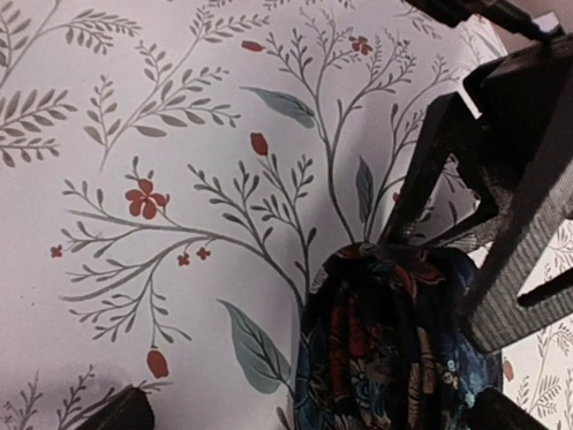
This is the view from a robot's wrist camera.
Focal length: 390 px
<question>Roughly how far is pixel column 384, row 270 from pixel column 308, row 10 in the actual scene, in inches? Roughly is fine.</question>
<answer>I'd say 6 in.</answer>
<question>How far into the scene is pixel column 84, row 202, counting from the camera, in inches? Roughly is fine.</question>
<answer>The camera is 4 in from pixel column 84, row 202.</answer>
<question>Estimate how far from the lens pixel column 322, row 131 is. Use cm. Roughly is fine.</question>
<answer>I'd estimate 16 cm.</answer>
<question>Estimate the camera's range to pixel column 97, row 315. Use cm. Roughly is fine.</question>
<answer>I'd estimate 10 cm.</answer>
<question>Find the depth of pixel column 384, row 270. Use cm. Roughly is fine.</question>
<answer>11 cm from the camera.</answer>
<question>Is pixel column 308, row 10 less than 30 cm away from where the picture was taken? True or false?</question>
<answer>True</answer>
